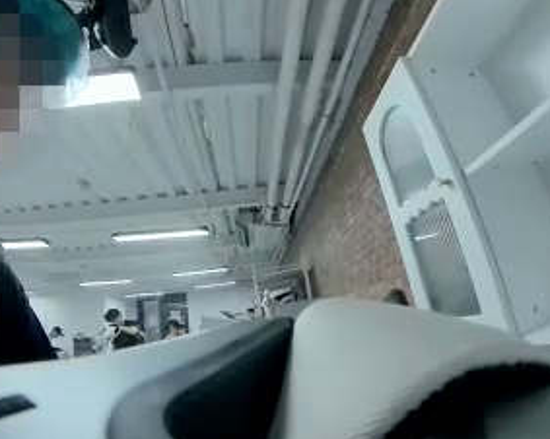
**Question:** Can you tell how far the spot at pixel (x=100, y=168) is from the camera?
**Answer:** Approx. 2.73 meters

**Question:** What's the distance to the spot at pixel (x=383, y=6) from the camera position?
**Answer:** Approx. 1.07 meters

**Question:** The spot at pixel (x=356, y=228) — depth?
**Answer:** Approx. 1.89 meters

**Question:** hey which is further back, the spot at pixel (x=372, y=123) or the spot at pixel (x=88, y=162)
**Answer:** The spot at pixel (x=88, y=162)

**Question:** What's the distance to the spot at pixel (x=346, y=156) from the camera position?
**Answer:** Approx. 1.91 meters

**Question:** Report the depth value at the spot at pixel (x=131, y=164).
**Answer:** Approx. 2.74 meters

